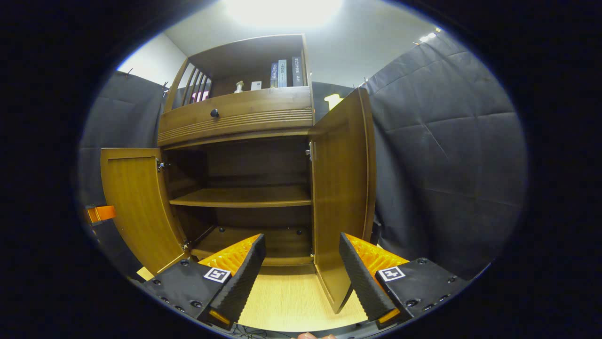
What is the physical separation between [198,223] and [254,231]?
0.32m

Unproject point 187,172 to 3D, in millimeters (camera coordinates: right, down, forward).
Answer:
(-536, -4, 559)

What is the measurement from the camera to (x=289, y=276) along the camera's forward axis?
0.50 m

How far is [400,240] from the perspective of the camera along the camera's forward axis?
0.79m

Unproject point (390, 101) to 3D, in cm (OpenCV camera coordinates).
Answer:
(62.8, -58.1, 83.0)

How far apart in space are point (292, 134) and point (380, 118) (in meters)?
0.93

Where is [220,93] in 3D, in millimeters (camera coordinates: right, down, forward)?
(-499, -553, 702)

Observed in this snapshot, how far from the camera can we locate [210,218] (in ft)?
2.46

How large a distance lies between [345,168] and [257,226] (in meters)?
0.82

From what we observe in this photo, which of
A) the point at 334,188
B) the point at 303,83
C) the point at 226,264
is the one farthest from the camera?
the point at 303,83

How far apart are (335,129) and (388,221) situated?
1.04 metres

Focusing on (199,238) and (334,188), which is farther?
(199,238)

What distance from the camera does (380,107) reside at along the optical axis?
0.95 meters

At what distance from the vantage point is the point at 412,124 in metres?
0.68

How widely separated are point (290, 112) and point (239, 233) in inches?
29.13

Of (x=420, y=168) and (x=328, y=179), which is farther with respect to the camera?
(x=420, y=168)

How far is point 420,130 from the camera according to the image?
638 millimetres

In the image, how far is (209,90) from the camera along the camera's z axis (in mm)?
672

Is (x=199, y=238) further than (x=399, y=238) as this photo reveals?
No

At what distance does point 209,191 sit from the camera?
0.60 m

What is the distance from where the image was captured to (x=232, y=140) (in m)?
0.40

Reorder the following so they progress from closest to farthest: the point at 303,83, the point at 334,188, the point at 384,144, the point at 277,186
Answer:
the point at 334,188 → the point at 303,83 → the point at 277,186 → the point at 384,144

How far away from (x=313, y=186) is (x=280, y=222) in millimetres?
555
